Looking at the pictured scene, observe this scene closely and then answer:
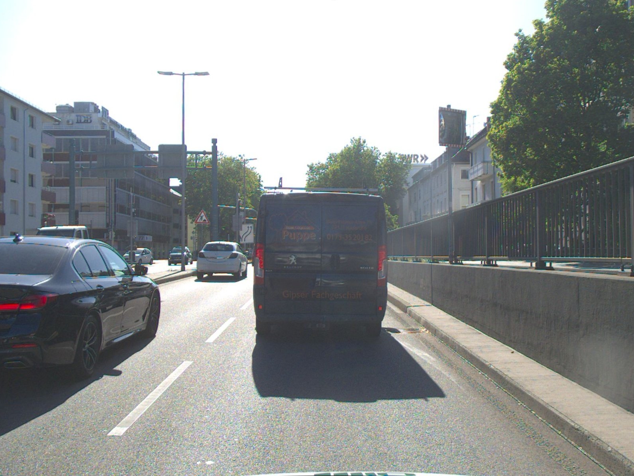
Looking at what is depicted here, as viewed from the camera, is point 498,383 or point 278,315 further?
point 278,315

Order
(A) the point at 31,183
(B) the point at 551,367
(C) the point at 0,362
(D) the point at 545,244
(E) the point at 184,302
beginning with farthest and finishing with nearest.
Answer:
(A) the point at 31,183 → (E) the point at 184,302 → (D) the point at 545,244 → (B) the point at 551,367 → (C) the point at 0,362

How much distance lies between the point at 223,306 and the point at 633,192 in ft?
34.4

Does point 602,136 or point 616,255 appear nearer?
point 616,255

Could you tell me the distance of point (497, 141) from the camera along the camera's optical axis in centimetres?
2942

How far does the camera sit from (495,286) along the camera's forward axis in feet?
29.3

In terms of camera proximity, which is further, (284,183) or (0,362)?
(284,183)

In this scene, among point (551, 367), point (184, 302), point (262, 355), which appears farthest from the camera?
point (184, 302)

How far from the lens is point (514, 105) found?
3074cm

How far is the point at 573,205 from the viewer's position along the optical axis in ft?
23.4

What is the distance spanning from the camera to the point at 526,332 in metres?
7.73

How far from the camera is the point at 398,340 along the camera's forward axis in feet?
32.0

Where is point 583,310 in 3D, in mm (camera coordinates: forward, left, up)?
(6089, -2557, -662)

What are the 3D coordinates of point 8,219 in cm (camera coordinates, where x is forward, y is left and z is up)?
(5794, 2759, 153)

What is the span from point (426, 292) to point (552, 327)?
764 cm

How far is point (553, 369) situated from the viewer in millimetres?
6796

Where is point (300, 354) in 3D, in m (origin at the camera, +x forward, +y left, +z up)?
(8.53, 0.22, -1.48)

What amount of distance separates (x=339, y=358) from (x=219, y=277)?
18702mm

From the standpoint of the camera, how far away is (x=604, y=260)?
20.9ft

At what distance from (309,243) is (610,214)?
4.30m

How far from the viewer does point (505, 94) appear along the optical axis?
29.4m

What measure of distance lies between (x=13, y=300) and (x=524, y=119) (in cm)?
2677

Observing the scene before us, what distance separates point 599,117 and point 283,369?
2247cm
